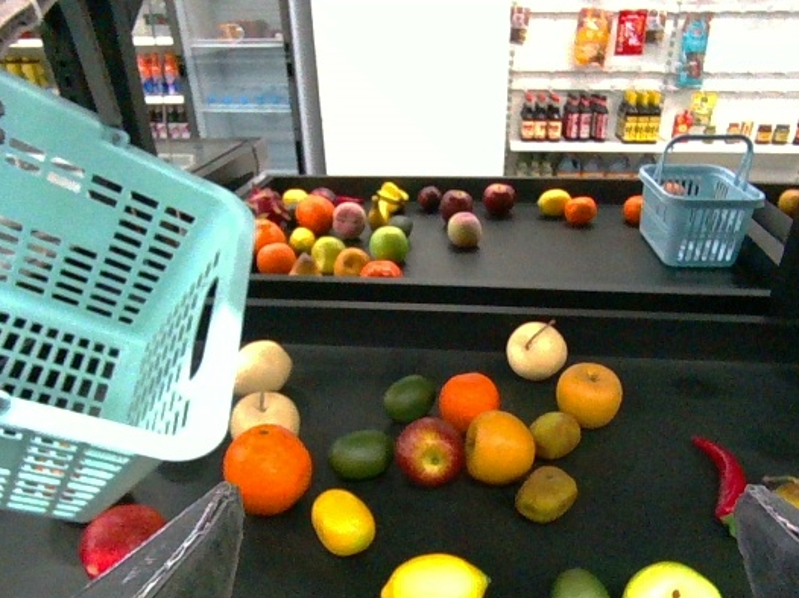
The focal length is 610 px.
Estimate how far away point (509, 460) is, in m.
0.70
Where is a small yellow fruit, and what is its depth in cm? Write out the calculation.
Pixel: (345, 521)
Endpoints: (326, 489), (358, 553)
Span in the image = sqrt((358 - 326)^2 + (553 - 489)^2) = 72 px
Physical span: about 7.7 cm
Distance from the camera = focal length * physical span / span in the image = 610 * 7.7 / 72 = 65.2 cm
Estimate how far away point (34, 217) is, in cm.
55.9
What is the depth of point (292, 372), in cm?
95.5
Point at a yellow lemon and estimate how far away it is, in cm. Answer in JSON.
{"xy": [435, 594], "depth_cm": 53.2}
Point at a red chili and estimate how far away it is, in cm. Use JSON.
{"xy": [723, 475], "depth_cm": 72.8}
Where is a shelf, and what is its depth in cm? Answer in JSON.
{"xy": [632, 395], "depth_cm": 90.5}
